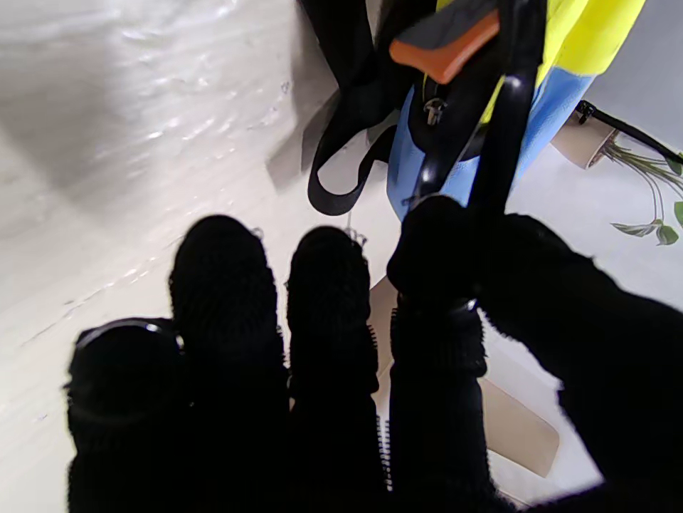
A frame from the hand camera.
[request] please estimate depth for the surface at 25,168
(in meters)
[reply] 0.102 m
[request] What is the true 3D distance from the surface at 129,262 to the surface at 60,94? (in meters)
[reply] 0.068 m
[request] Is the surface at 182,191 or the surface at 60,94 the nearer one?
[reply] the surface at 60,94
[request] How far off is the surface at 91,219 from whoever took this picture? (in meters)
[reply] 0.125 m
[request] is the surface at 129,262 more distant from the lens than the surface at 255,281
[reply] yes
